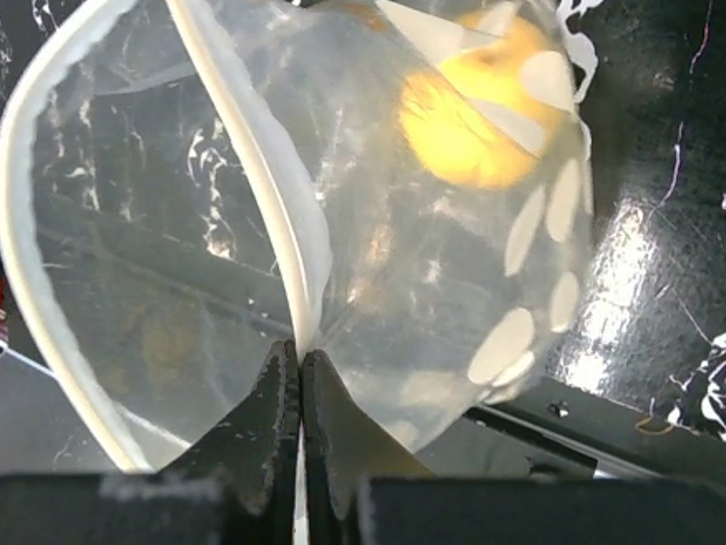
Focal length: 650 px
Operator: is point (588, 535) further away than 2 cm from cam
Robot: Yes.
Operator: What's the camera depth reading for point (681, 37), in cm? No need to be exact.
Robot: Roughly 31 cm.
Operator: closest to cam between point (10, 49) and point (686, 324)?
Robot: Point (686, 324).
